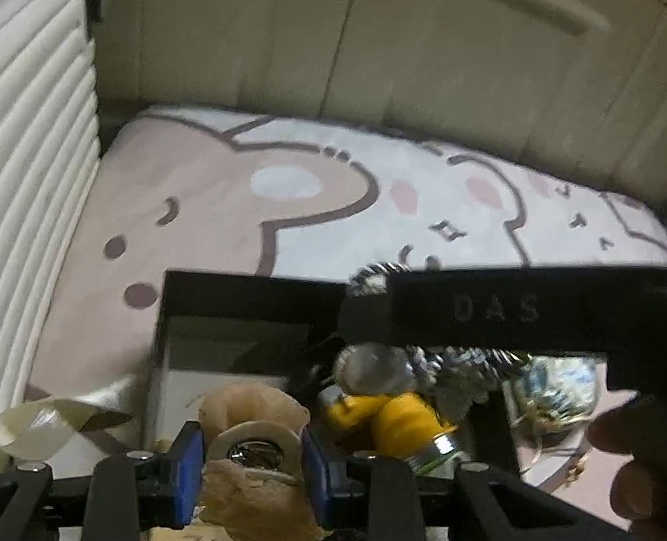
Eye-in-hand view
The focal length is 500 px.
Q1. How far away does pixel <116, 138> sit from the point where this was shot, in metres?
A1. about 0.417 metres

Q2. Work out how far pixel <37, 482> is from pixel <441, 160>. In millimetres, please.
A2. about 475 millimetres

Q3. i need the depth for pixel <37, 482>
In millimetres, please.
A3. about 72 millimetres

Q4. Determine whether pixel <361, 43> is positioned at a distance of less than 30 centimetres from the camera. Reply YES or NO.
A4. NO

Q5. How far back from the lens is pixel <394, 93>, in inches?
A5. about 19.5 inches

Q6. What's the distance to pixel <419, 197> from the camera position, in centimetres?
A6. about 44.9 centimetres

